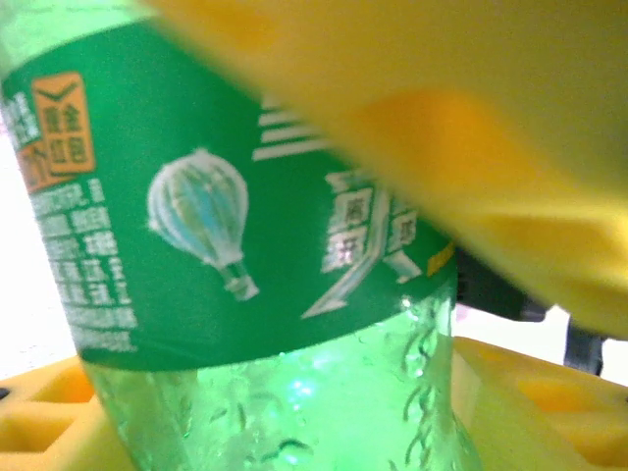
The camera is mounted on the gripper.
The Euclidean distance from the surface at [441, 344] to the surface at [540, 378] measures 21 millimeters.
The distance from the camera to the surface at [540, 378] is 69 millimeters.
The z-distance from the camera to the surface at [314, 319] is 55 millimeters.
